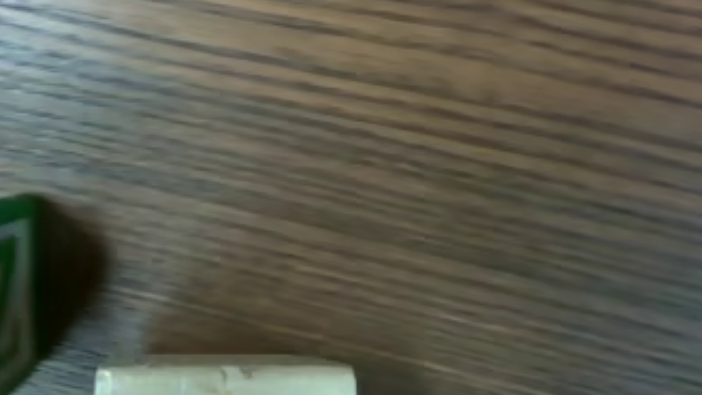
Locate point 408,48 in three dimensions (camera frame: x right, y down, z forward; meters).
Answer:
(0.008, -0.022, 0.106)

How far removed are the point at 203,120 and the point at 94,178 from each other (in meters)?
0.02

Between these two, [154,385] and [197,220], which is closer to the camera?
[154,385]

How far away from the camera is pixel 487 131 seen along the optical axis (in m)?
0.11

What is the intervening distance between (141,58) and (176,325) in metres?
0.04

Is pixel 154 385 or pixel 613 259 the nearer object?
pixel 154 385

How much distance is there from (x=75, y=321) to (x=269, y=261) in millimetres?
33

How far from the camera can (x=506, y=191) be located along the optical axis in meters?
0.11

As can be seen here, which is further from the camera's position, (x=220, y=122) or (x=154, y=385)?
(x=220, y=122)

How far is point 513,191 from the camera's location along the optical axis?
10.9 cm

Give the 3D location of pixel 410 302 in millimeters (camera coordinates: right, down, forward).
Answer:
(9, 16, 109)

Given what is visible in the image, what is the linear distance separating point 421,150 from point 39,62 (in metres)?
0.06

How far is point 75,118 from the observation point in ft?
0.34

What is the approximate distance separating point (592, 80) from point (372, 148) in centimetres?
3.3

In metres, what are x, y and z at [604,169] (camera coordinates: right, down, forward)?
(0.036, -0.004, 0.109)

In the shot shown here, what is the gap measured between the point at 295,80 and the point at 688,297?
0.07 meters

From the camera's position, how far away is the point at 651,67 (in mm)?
108

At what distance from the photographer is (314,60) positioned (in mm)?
105

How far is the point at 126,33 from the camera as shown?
10.3 cm

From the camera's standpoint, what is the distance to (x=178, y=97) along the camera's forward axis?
4.10 inches

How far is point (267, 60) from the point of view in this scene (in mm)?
104
